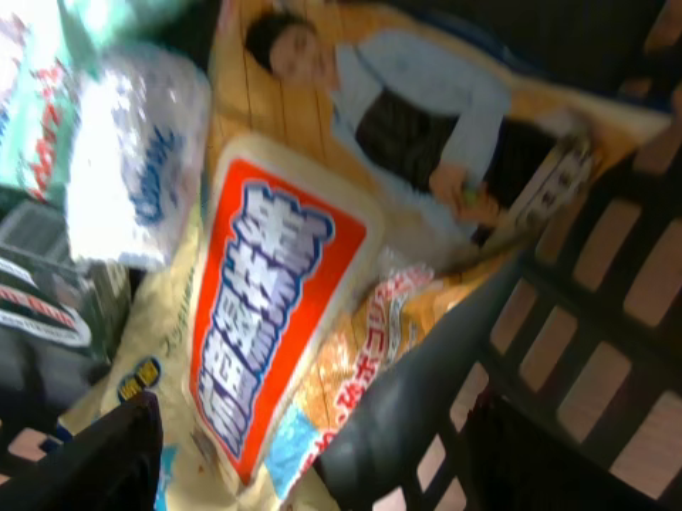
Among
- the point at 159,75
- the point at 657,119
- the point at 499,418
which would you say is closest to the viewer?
the point at 499,418

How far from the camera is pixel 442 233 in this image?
124mm

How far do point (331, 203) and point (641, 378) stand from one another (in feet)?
0.295

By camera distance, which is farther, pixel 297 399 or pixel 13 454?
pixel 13 454

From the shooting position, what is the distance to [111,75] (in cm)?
10.9

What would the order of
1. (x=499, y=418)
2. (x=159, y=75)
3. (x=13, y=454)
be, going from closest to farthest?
(x=499, y=418) → (x=159, y=75) → (x=13, y=454)

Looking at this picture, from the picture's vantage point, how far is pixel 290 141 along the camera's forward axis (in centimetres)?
12.2

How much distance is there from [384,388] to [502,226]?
9.5cm

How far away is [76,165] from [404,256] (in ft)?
0.295

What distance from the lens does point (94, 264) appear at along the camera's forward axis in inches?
5.47

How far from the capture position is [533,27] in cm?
16.4

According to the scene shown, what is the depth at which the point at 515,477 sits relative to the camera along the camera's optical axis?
77 mm

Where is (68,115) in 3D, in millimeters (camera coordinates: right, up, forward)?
(-88, 45, 143)

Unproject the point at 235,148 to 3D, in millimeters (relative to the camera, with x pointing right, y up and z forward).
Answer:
(-29, 29, 124)

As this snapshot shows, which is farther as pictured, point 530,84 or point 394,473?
point 394,473

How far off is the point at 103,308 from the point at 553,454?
0.140 metres

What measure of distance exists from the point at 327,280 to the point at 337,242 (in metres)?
0.010

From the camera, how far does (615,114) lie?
0.434 ft

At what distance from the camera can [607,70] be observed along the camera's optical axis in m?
0.163

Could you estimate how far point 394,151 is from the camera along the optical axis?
12.2cm

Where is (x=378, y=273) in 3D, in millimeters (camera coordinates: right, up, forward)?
(9, -5, 119)

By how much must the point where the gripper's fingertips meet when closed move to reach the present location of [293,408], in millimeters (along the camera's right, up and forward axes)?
(-6, -9, 32)

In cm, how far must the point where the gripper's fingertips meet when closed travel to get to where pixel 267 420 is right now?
4.0

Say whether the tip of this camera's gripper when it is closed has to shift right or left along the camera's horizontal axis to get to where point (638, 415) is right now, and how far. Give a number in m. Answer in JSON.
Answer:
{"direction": "right", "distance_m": 0.081}

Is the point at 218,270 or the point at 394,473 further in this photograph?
the point at 394,473

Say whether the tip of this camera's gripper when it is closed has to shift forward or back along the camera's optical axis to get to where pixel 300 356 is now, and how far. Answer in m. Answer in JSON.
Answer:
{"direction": "forward", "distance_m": 0.028}

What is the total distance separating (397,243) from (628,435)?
75 millimetres
